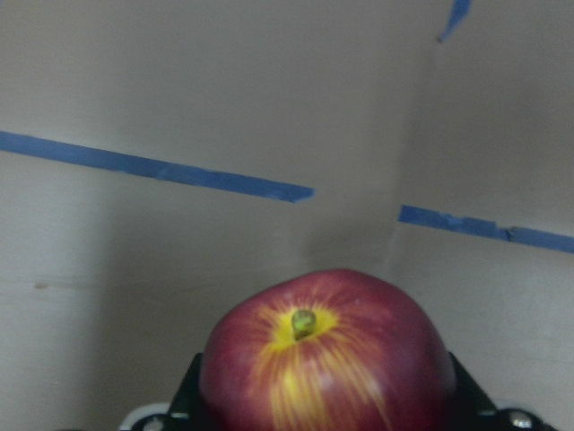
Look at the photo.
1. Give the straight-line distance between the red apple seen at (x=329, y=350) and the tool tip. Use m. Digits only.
0.052
